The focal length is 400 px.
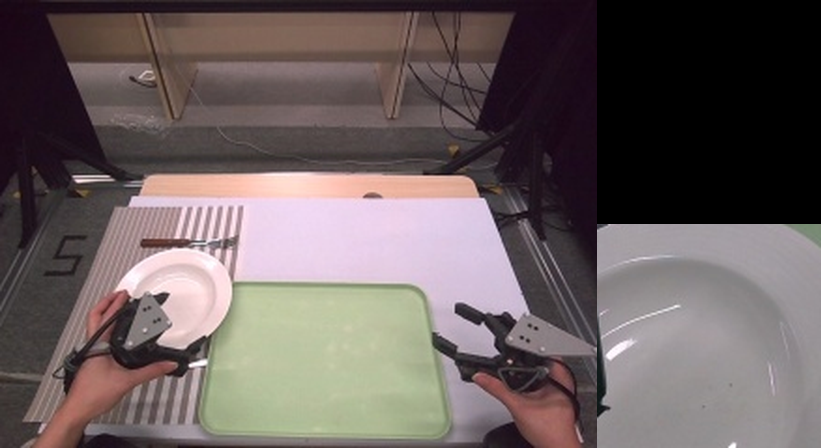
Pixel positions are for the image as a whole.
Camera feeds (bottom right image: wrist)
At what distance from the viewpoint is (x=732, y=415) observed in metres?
0.181

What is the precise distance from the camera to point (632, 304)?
8.78 inches

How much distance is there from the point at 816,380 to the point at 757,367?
3.4 centimetres

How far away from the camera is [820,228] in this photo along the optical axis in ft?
0.747

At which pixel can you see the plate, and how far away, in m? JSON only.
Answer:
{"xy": [716, 348], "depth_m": 0.199}

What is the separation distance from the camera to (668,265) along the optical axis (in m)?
0.219

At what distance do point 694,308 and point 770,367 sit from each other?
5.6cm

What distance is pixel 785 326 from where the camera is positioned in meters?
0.176

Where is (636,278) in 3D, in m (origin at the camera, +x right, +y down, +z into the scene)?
(-0.039, -0.032, 0.224)

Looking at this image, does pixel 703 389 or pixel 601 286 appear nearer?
pixel 703 389

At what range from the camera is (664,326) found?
0.710 feet

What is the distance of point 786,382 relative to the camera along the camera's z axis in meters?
0.171

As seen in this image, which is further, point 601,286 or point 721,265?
point 601,286

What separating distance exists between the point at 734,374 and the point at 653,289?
0.068 m

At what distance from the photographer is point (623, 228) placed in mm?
230

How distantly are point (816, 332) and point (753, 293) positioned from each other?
0.132ft

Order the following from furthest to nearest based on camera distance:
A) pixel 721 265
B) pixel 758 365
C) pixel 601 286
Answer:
pixel 601 286, pixel 721 265, pixel 758 365

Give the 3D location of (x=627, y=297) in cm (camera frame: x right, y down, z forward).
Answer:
(-4.4, -2.2, 22.4)
